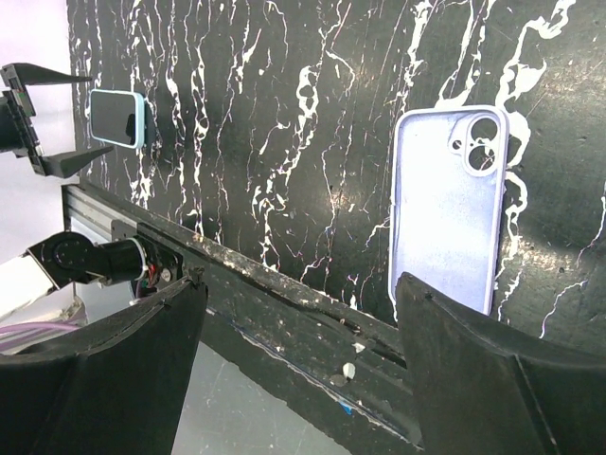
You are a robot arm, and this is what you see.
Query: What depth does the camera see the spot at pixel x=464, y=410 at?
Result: 8.5 centimetres
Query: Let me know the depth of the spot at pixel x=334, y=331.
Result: 36.1 centimetres
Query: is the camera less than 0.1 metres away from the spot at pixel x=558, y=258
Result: no
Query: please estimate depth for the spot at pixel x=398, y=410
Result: 32.6 centimetres
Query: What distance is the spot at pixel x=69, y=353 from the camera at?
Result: 6.9 centimetres
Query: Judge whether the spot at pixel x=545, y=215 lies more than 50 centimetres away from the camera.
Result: no
